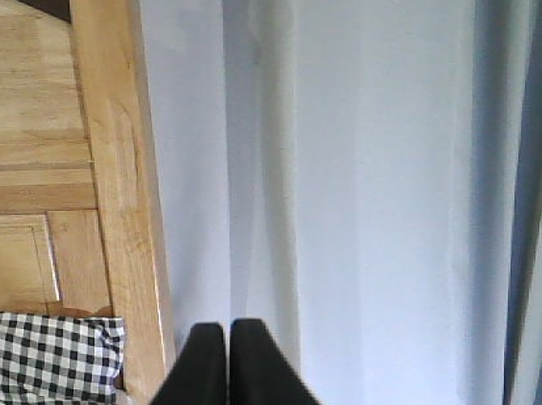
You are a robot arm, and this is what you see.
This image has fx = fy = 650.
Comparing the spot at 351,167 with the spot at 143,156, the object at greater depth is the spot at 351,167.
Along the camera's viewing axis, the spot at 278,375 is 96 millimeters out.
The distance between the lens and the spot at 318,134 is 785 millimeters.
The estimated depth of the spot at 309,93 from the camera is 764 millimeters.
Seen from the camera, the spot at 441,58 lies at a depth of 784 millimeters.
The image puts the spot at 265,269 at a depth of 855 millimeters.
